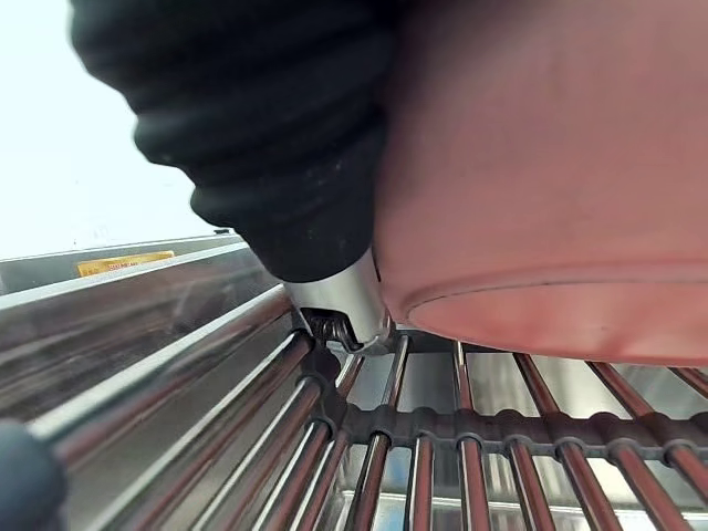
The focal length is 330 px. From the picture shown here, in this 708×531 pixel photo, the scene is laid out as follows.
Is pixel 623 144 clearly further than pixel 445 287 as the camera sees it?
No

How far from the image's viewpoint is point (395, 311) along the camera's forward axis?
0.310ft

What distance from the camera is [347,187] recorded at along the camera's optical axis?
2.51 inches

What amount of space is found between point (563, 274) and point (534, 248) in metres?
0.011

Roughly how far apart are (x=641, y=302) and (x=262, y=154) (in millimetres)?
91

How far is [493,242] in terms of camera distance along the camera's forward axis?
77 millimetres

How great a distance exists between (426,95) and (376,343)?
0.208 ft

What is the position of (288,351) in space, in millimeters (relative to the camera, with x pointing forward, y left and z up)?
(87, 15, -19)

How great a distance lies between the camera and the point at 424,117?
72 millimetres

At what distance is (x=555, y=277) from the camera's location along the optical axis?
0.258 feet

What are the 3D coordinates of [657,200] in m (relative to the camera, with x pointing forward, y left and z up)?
(0.063, -0.060, 0.015)

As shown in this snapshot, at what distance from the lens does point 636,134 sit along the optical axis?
0.058 meters

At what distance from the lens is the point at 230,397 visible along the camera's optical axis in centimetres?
7.6

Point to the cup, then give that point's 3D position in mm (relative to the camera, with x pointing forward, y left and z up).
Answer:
[552,166], at (66, -41, 22)

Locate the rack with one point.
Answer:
(465,426)

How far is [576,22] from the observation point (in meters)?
0.051
